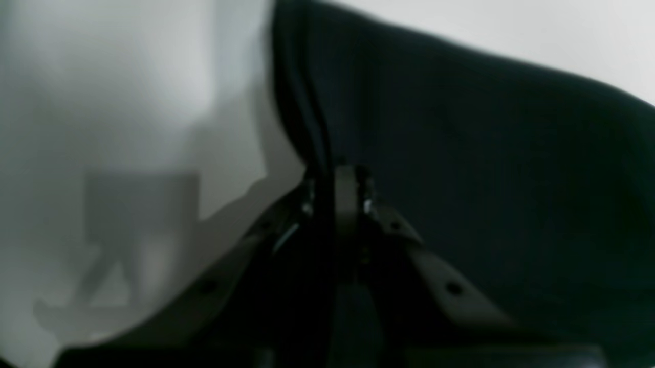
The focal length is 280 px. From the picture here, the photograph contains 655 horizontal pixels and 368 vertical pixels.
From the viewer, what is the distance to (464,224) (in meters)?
0.143

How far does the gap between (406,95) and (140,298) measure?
16.4 centimetres

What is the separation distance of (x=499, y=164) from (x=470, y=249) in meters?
0.046

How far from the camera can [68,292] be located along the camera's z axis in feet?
0.449

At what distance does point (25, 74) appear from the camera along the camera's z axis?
0.403 ft

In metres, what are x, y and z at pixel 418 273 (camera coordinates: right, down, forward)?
(0.020, 0.020, 0.065)

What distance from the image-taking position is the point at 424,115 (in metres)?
0.134

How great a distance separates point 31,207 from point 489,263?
232mm

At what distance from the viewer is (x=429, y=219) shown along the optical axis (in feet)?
0.462

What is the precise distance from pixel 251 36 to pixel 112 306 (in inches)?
5.86

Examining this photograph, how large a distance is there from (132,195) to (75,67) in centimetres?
6.2

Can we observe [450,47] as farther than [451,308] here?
Yes

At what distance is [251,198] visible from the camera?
0.135 metres

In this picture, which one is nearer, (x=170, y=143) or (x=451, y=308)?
(x=451, y=308)

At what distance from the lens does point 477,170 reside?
14.0 centimetres

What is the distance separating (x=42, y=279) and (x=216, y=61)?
0.139 m

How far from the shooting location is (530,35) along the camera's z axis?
0.131m

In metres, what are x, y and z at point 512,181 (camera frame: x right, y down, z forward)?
(0.092, -0.003, 0.143)

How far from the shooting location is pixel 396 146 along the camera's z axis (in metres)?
0.134

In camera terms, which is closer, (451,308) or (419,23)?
(451,308)

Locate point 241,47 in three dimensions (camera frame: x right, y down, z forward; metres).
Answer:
(-0.042, -0.063, 0.126)
